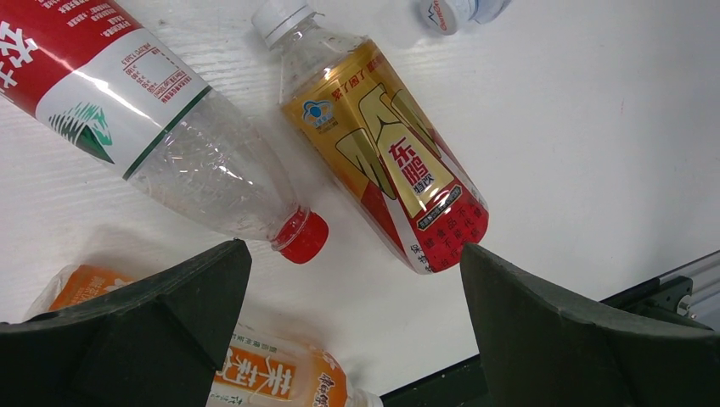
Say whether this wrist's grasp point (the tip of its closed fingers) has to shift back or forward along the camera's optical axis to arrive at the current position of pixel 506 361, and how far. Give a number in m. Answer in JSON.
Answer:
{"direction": "back", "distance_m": 0.048}

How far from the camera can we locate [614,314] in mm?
79

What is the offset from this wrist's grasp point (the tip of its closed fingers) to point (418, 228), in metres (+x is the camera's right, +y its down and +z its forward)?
(0.036, -0.004, 0.067)

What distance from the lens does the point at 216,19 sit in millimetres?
210

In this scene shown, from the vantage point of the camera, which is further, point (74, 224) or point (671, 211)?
point (671, 211)

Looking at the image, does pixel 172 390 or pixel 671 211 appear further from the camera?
pixel 671 211

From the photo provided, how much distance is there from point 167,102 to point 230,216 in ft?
0.197

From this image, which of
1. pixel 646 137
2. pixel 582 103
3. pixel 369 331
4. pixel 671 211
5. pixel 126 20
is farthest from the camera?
pixel 671 211

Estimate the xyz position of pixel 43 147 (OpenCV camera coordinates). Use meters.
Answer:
(-0.170, -0.032, 0.192)

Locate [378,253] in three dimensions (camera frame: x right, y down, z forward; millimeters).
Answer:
(10, 35, 287)

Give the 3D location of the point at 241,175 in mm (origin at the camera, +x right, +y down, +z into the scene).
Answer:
(-62, -16, 184)

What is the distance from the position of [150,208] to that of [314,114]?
116mm

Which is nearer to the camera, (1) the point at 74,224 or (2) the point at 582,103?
(1) the point at 74,224

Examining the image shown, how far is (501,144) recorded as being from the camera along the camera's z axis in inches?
12.21

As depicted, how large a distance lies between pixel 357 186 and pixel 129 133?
11.2 centimetres

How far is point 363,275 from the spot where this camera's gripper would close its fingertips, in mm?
142

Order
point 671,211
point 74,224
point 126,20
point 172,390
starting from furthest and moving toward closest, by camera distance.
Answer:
point 671,211 → point 74,224 → point 126,20 → point 172,390

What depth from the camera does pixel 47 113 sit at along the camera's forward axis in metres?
0.147

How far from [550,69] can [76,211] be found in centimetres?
35.9

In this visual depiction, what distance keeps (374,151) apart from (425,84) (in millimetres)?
104

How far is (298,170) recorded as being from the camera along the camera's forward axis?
0.814 feet

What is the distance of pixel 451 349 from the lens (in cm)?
34.1

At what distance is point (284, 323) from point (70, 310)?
201 mm

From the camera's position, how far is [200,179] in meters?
0.174

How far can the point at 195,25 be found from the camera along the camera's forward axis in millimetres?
207

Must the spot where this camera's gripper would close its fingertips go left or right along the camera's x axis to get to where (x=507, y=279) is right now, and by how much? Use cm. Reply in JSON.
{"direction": "right", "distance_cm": 4.4}

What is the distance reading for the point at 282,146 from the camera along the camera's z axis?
24.1cm
